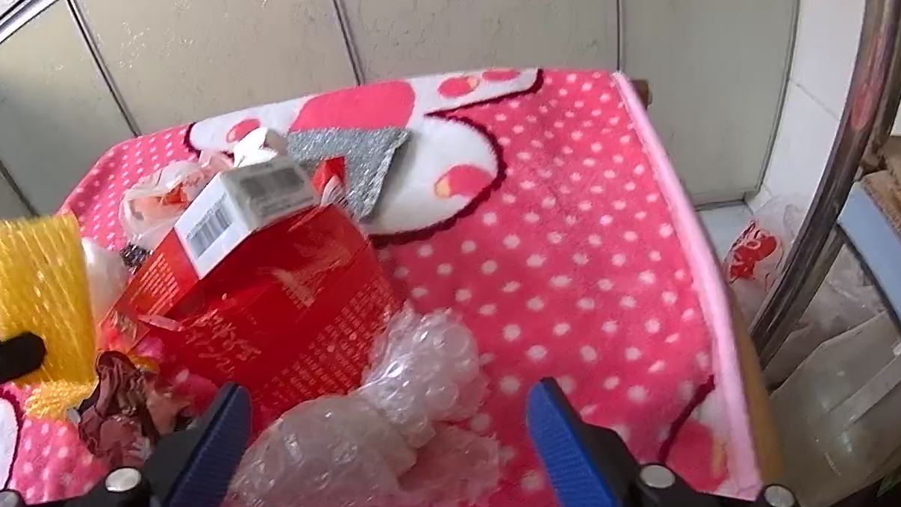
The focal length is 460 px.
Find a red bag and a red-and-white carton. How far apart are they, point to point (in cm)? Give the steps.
Red bag: pixel (291, 322), depth ≈ 15.6 cm
Red-and-white carton: pixel (238, 210), depth ≈ 13.4 cm
Gap across the image ≈ 3.8 cm
Depth gap = 15.6 − 13.4 = 2.2 cm
Straight-line distance = √(gap across the image² + depth gap²) = √(3.8² + 2.2²) = 4.4 cm
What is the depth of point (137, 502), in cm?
6.4
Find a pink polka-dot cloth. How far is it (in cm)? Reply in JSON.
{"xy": [581, 245], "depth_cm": 20.8}
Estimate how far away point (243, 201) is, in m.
0.135
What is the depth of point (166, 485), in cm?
6.9
